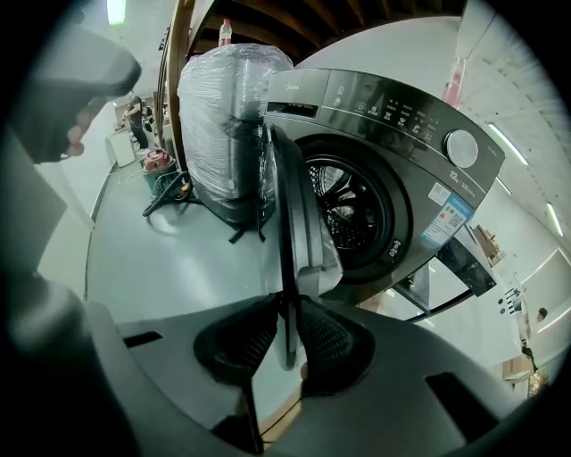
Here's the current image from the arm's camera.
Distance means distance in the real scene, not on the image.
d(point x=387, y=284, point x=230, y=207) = 883 millimeters
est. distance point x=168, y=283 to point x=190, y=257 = 206 millimeters
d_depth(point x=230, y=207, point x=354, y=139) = 589 millimeters
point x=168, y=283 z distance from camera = 596 millimeters
